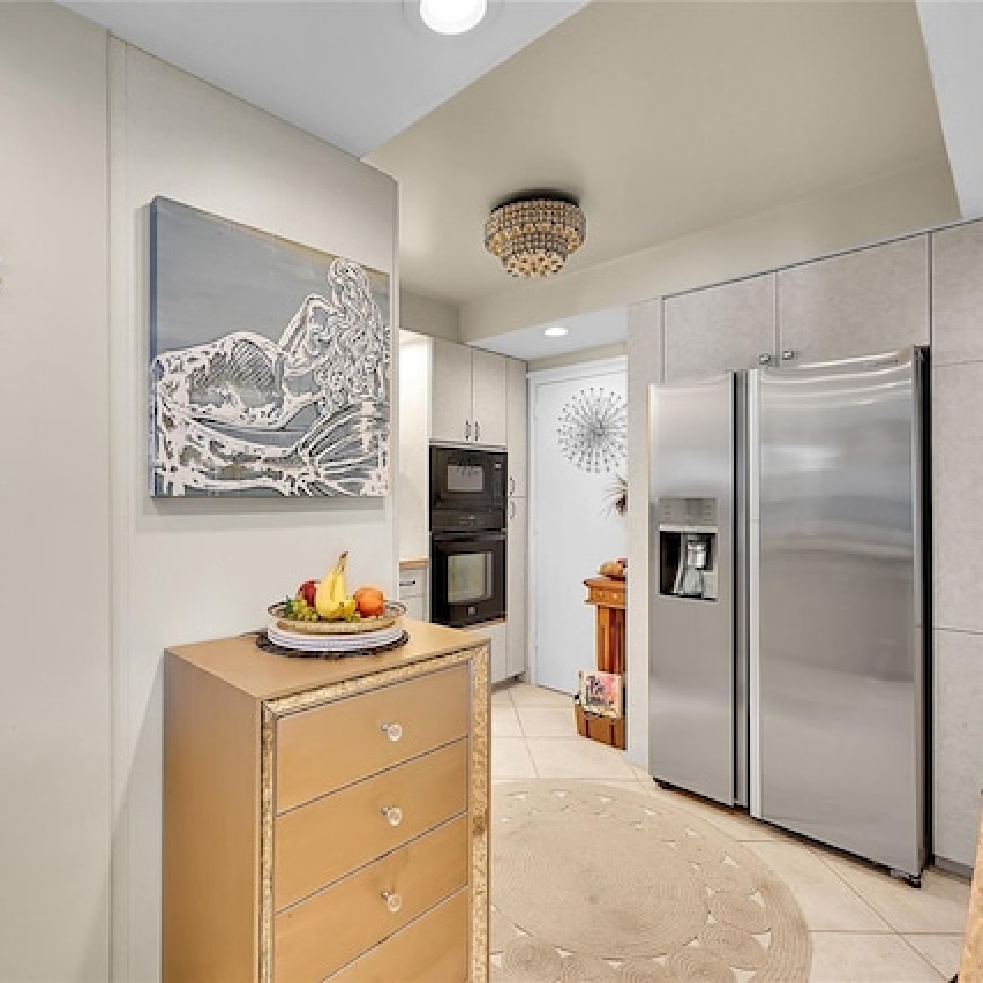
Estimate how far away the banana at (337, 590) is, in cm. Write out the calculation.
Opposite edges: (340, 554), (348, 618)
Physical size: about 15.6 cm
Size in pixels = sqrt((348 - 340)^2 + (618 - 554)^2) = 64 px
Focal length: about 620 px
Depth = focal length * physical size / size in pixels = 620 * 15.6 / 64 = 151.1 cm
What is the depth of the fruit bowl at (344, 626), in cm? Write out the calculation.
Opposite edges: (269, 618), (403, 618)
Physical size: about 31.4 cm
Size in pixels = 403 - 269 = 134 px
Depth = focal length * physical size / size in pixels = 620 * 31.4 / 134 = 145.3 cm
